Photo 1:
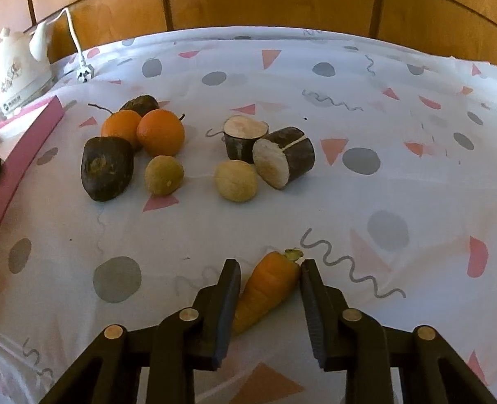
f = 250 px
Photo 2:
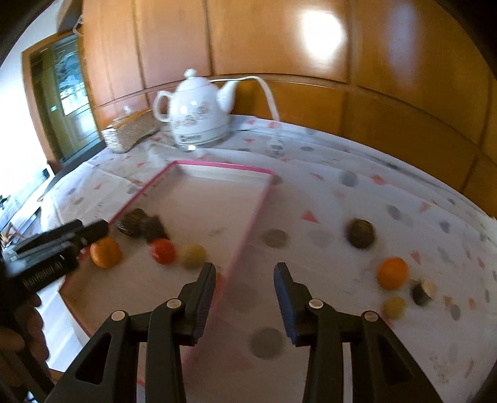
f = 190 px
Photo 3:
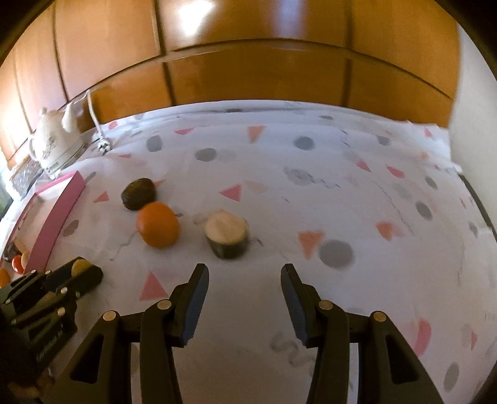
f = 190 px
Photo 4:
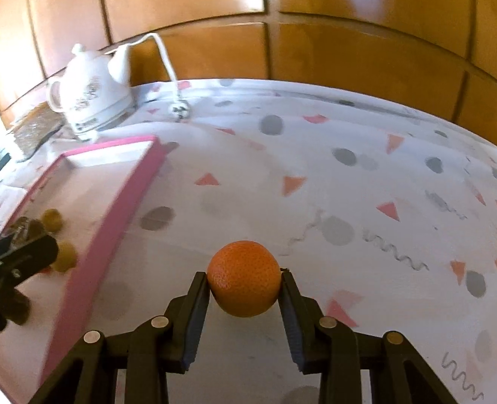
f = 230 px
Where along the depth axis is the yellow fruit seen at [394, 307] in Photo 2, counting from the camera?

13.2 centimetres

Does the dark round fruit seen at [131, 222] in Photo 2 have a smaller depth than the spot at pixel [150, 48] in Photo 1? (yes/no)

yes

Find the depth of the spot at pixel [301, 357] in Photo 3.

9.5 centimetres

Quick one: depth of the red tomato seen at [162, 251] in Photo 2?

19.2 centimetres

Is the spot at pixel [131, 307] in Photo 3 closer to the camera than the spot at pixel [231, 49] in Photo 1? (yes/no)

yes

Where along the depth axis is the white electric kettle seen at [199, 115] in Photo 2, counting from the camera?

37.0 centimetres

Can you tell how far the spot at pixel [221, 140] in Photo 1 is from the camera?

20.7 centimetres

